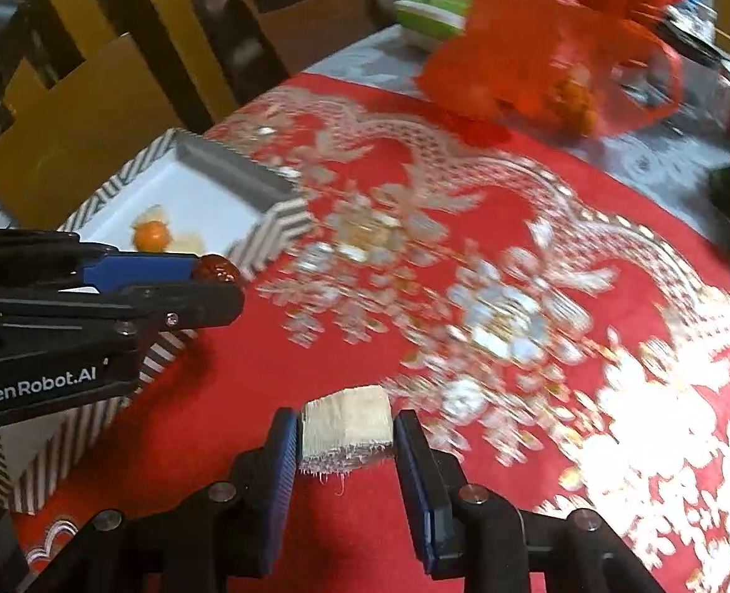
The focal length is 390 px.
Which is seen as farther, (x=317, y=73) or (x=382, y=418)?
(x=317, y=73)

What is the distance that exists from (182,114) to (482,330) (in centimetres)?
81.7

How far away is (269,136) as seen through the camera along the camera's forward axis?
1.172 feet

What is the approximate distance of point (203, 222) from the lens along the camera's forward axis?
29.9 cm

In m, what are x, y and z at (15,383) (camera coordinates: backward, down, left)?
(-0.057, 0.018, 0.078)

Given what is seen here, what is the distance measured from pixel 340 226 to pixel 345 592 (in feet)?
0.75

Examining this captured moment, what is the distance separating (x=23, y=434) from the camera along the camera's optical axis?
0.509ft

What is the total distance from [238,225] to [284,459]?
0.771 ft

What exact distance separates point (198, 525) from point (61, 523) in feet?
0.81

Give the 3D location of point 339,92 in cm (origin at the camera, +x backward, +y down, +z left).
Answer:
(-38.2, -22.6, 2.6)

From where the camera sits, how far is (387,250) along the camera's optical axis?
0.25 meters

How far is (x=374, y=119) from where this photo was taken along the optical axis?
13.26 inches

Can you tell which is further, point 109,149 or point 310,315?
point 109,149

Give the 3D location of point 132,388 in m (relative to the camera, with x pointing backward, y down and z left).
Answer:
(-0.090, 0.025, 0.064)

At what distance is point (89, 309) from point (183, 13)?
2.764ft

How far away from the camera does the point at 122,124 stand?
58.2cm

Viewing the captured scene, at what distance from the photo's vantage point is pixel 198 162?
34.8 cm

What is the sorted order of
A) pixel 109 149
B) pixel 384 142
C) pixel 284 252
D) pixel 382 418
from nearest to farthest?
pixel 382 418
pixel 284 252
pixel 384 142
pixel 109 149

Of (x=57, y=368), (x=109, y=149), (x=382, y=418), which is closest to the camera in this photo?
(x=57, y=368)

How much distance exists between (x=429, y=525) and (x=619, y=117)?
353mm

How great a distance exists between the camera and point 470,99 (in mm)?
302

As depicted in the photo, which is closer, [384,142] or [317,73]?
[384,142]

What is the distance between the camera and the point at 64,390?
7.1cm
